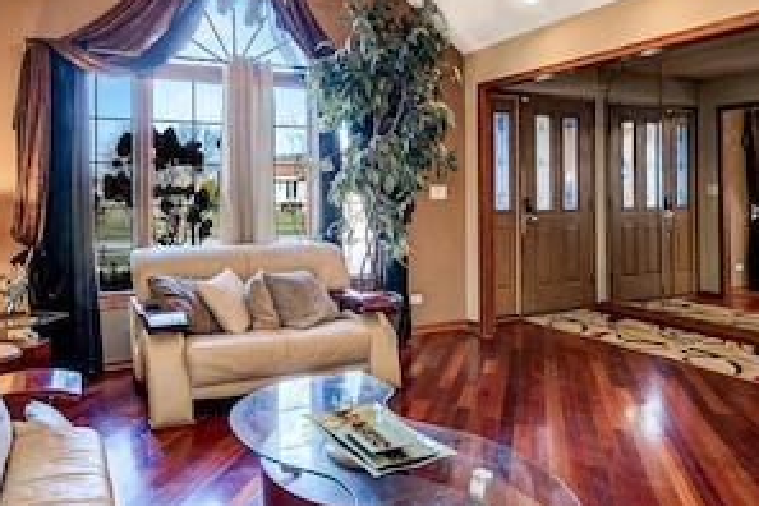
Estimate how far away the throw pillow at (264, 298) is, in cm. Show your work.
Opposite edges: (258, 271), (269, 330)
Physical size ~ 35.2 cm
Apparent size = sqrt((269 - 258)**2 + (330 - 271)**2) = 60 px
Focal length ~ 590 px
Depth = focal length * physical size / apparent size = 590 * 35.2 / 60 = 346.1 cm
